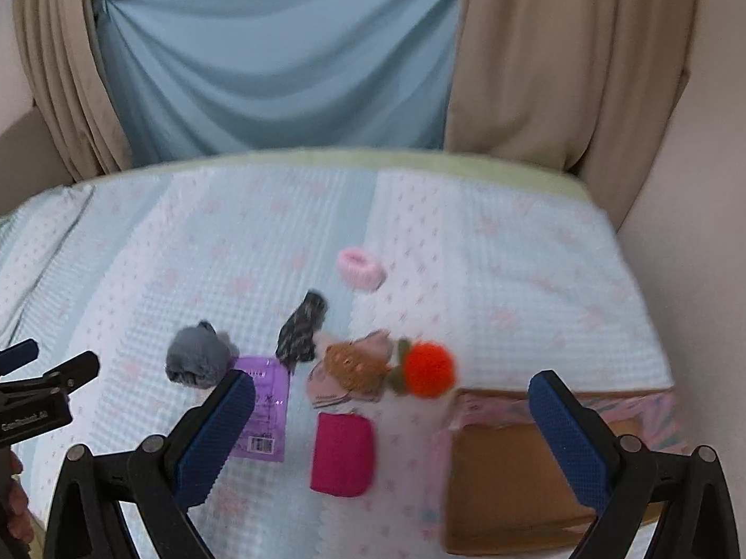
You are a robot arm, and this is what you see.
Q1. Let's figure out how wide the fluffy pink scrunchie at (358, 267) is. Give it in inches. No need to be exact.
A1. 3 in

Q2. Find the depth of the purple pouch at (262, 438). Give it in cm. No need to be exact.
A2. 37 cm

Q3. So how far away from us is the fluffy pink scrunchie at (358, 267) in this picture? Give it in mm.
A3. 498 mm

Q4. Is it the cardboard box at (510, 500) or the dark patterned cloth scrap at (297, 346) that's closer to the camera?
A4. the cardboard box

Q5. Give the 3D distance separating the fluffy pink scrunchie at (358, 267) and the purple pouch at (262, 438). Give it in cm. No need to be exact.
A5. 29 cm

